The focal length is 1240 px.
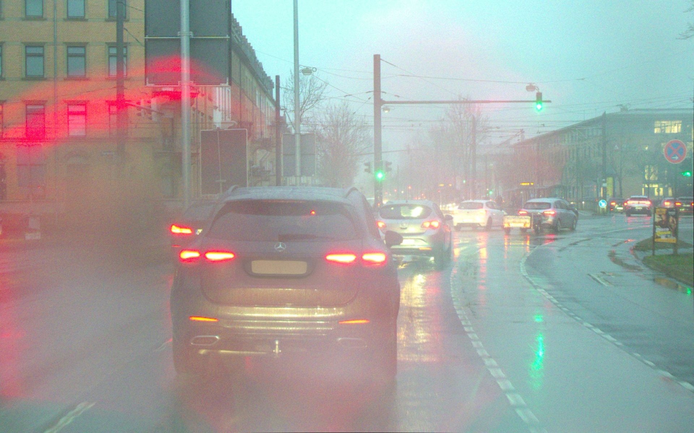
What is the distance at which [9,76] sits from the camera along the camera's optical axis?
71.1m

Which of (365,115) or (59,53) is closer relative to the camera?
(365,115)

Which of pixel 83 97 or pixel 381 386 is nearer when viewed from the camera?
pixel 381 386

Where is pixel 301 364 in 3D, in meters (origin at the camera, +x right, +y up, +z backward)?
(-0.32, -1.13, -9.25)

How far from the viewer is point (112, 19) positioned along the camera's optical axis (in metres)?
71.8

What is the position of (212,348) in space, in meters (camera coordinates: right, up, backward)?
(-0.99, -1.01, -9.25)

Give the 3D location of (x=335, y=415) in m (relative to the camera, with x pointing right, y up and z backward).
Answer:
(-0.06, -1.49, -9.13)

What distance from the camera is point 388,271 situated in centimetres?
934

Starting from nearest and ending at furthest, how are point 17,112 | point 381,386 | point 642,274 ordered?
point 381,386
point 642,274
point 17,112

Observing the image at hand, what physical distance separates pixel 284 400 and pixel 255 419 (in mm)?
269

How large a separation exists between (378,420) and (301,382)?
2.10 ft

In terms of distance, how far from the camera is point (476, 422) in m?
9.04

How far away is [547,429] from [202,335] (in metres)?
2.62

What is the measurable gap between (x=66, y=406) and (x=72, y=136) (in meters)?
64.1

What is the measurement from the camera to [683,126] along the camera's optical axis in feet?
99.7

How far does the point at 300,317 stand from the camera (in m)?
9.30

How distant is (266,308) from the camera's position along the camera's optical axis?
9.28 metres

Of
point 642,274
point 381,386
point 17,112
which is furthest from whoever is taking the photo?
point 17,112

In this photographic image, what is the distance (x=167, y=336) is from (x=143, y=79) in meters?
64.3

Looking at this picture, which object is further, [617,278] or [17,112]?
[17,112]

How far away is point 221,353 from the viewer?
30.4ft

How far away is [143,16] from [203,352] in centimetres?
6493

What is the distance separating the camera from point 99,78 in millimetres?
71710
